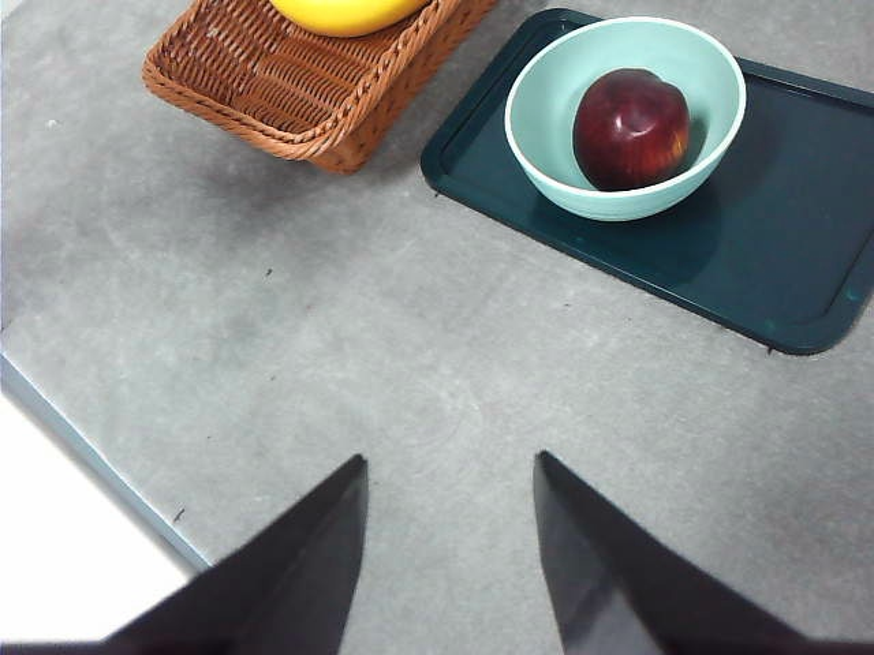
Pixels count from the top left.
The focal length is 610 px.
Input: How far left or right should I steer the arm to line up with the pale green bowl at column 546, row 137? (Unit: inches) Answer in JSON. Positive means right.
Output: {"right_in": 2.3}
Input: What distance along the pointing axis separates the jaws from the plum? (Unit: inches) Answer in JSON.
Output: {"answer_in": 8.9}
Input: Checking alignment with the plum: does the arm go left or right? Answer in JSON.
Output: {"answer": "right"}
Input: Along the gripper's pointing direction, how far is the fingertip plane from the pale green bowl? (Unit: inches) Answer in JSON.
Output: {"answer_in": 10.8}
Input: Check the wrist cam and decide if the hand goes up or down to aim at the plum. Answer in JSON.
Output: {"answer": "up"}
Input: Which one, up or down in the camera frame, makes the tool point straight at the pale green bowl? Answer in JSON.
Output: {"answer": "up"}
